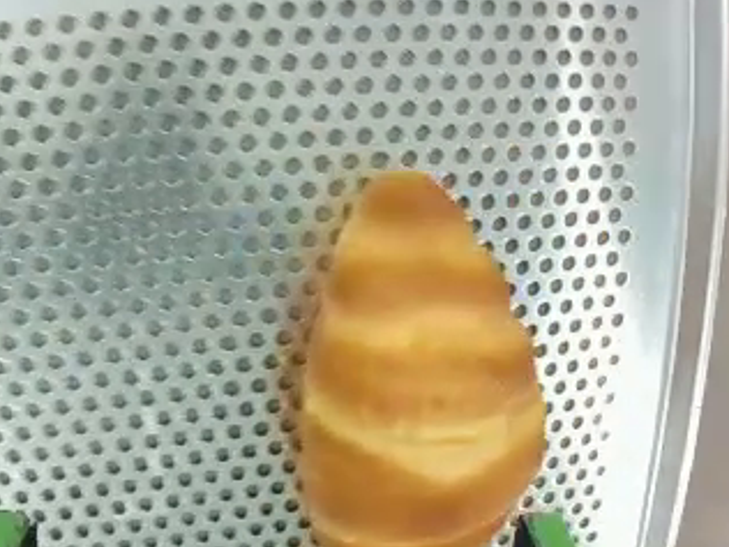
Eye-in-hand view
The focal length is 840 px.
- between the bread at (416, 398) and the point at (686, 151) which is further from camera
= point at (686, 151)
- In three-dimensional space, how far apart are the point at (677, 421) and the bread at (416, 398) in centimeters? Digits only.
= 12.5
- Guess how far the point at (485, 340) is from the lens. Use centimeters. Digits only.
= 21.0
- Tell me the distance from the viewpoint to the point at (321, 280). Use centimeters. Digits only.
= 23.6
